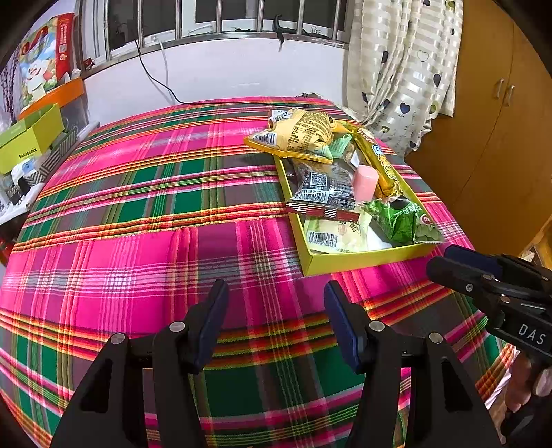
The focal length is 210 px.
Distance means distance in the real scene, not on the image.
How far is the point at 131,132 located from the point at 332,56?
2.379 feet

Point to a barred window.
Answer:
(220, 17)

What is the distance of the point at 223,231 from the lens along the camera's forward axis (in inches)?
7.96

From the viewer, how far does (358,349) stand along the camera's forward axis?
66 millimetres

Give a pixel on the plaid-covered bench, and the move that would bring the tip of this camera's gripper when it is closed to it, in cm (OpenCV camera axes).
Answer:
[144, 193], offset (-16.8, -8.4, 10.4)

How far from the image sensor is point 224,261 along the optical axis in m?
0.182

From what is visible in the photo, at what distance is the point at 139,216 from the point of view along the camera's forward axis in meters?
0.210

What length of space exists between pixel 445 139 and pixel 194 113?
99.5 cm

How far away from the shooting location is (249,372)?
0.125 meters

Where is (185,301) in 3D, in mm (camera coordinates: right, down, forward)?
(-72, 56, 155)

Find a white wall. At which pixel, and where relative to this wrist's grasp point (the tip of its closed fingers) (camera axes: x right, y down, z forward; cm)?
[220,75], offset (-18.5, -57.7, 44.1)

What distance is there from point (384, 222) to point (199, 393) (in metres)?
0.215

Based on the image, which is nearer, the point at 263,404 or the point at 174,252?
the point at 263,404

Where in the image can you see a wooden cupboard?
(497, 131)

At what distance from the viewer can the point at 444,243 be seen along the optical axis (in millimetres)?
209

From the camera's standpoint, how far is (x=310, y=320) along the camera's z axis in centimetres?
15.3

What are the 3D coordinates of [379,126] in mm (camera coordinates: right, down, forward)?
(444, -446, 738)

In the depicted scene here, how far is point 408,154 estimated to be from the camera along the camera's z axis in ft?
2.888

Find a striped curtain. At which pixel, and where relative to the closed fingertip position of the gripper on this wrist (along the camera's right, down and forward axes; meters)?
[400,69], offset (0.469, -0.637, 0.376)

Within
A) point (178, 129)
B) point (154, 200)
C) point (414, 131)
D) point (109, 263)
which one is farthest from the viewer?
point (414, 131)

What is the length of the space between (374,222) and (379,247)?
0.034 meters

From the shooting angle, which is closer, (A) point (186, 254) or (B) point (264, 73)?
(A) point (186, 254)
